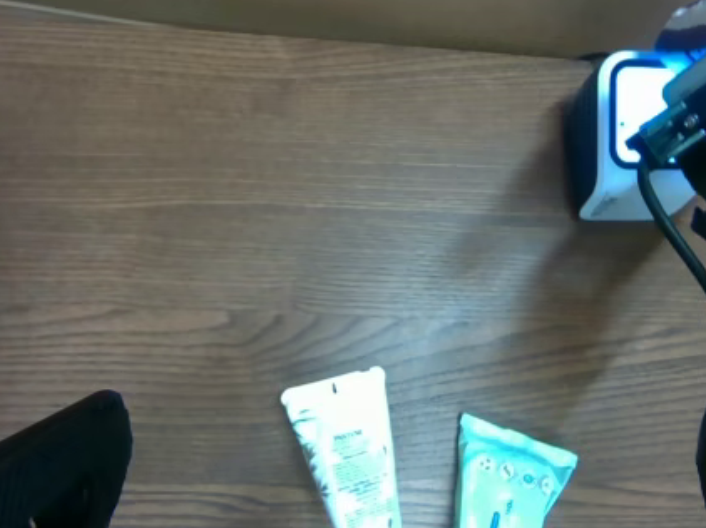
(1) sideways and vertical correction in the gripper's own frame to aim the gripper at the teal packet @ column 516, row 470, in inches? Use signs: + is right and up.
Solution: 3.2, -10.0
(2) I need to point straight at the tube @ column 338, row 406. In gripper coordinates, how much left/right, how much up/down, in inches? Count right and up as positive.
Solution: -1.8, -8.2
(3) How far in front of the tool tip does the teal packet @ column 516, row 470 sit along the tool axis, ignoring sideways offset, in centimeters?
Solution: 20.2
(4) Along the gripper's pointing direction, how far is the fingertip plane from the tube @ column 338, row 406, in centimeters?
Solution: 21.9
